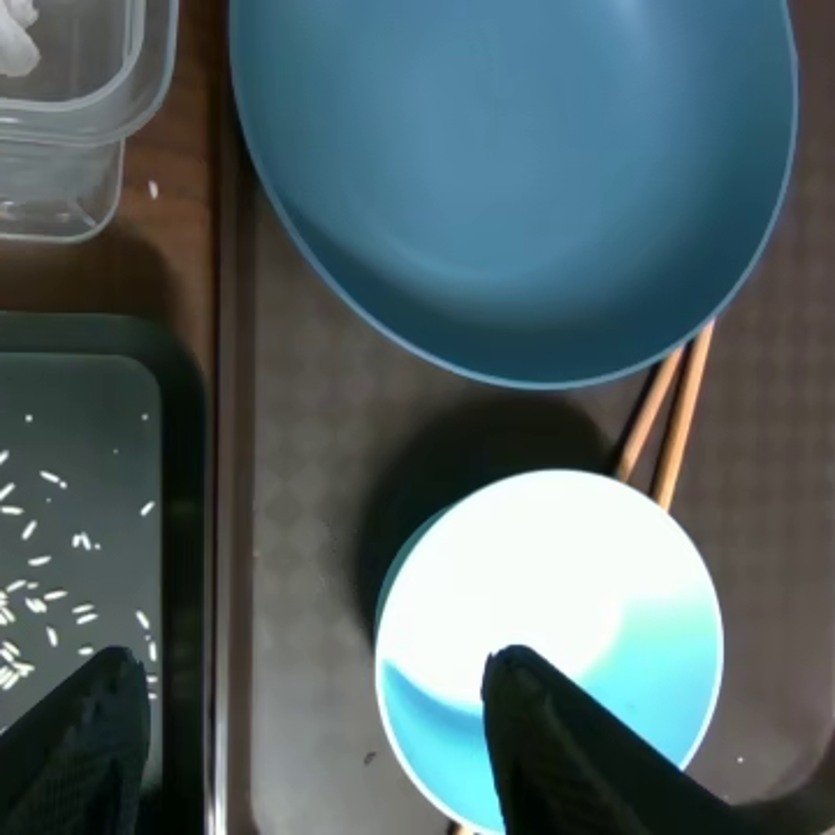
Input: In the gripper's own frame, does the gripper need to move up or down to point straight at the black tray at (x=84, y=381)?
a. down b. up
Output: a
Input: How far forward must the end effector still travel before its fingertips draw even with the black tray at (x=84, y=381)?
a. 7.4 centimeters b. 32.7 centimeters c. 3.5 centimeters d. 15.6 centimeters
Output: d
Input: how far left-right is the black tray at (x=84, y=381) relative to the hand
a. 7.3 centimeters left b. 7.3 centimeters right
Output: a
